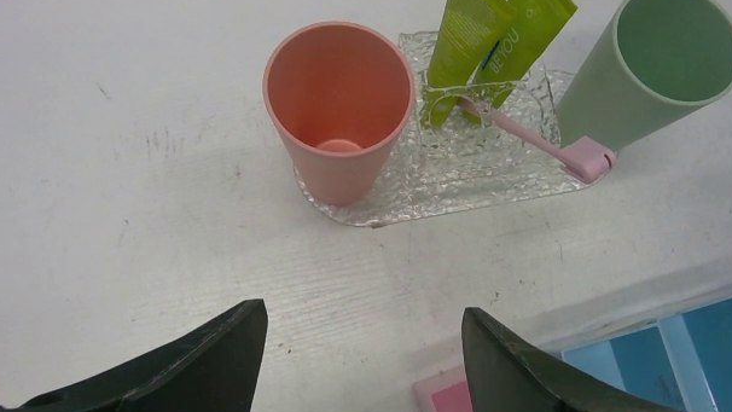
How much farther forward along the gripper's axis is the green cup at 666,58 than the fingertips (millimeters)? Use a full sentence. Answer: The forward offset of the green cup at 666,58 from the gripper's fingertips along the approach axis is 256 mm.
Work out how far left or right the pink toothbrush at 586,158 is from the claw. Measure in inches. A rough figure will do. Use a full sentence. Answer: The horizontal offset in the image from the tool tip to the pink toothbrush at 586,158 is 5 in right.
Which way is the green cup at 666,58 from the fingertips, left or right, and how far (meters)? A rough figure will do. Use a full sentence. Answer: The left/right displacement of the green cup at 666,58 relative to the tool tip is 0.21 m right.
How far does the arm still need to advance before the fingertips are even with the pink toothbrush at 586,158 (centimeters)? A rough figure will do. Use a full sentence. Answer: Projected onto the approach axis, the distance from the fingertips to the pink toothbrush at 586,158 comes to 14 cm.
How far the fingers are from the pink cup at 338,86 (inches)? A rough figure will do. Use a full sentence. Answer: The distance separating the pink cup at 338,86 from the fingertips is 9 in.
